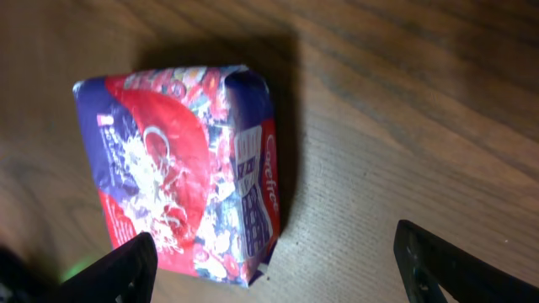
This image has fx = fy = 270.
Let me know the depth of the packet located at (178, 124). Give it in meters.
0.142
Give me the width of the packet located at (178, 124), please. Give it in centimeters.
12.1
